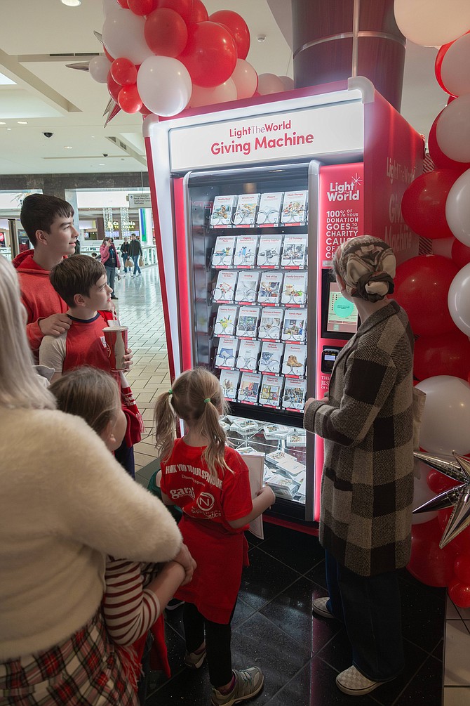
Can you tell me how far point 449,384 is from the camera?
6.91 feet

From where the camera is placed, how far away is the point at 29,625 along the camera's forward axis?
2.86 feet

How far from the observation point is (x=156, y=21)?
2297 millimetres

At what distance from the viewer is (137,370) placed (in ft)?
21.4

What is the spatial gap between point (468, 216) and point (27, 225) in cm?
201

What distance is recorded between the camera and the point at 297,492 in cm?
280

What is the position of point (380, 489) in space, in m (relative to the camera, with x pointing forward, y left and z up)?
(1.68, -0.53, -0.49)

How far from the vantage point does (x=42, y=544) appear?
2.81ft

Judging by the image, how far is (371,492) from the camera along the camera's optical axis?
1.68 meters

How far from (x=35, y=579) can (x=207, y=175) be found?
2203 mm

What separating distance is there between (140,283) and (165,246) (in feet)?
51.8

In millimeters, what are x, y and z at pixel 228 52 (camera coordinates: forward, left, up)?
(2408, 35, 1561)

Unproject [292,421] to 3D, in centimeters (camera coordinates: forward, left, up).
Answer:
(265, -33, -39)

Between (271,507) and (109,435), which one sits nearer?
(109,435)

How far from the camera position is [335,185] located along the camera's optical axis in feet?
7.41

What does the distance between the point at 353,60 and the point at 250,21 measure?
3.39 meters

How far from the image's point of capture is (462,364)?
2.28 metres

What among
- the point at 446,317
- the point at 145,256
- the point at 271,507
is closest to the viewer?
the point at 446,317

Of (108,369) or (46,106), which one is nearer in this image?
(108,369)

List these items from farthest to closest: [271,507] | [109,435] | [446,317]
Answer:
[271,507], [446,317], [109,435]

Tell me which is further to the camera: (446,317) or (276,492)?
(276,492)

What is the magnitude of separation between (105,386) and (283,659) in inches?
63.7

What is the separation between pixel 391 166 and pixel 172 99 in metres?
1.15
